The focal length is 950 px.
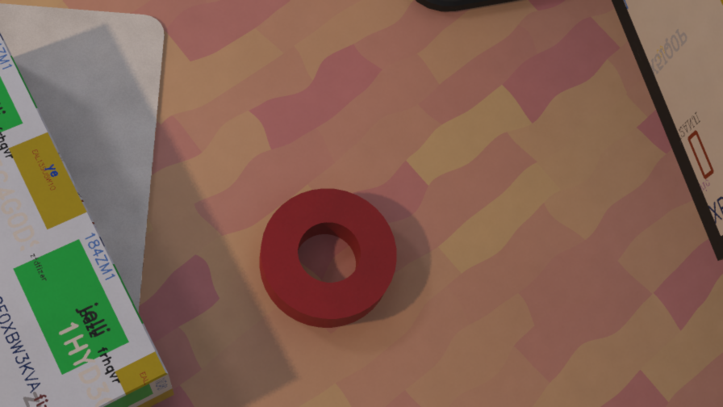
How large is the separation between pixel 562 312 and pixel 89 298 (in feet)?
0.800

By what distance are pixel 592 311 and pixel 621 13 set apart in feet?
0.515

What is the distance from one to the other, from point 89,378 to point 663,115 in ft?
0.975

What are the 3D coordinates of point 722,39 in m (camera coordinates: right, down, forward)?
(0.156, -0.071, 0.412)

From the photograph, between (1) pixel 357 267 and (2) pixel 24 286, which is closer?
(2) pixel 24 286

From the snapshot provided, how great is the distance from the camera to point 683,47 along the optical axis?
44.2 centimetres

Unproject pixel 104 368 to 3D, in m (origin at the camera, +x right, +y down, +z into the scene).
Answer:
(-0.110, 0.071, 0.408)

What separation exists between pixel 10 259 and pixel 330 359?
162 mm

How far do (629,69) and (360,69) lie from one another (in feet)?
0.533

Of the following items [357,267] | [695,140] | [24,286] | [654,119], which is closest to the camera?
[24,286]

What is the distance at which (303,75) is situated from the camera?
21.14 inches

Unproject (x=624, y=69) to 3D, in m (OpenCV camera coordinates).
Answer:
(0.157, -0.080, 0.568)

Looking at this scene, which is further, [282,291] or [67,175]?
[282,291]

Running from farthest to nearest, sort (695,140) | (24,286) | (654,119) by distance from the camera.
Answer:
(654,119) → (695,140) → (24,286)

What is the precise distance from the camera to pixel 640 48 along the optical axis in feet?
1.570

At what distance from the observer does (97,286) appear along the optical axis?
420 millimetres

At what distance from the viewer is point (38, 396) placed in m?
0.400

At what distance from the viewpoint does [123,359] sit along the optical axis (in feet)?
1.347

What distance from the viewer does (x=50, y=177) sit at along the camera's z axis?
435 mm

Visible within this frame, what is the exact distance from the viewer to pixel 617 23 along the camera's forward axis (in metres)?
0.579

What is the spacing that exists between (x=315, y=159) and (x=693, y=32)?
8.02 inches

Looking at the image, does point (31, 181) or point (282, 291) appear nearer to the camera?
point (31, 181)

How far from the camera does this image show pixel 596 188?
53.7 cm
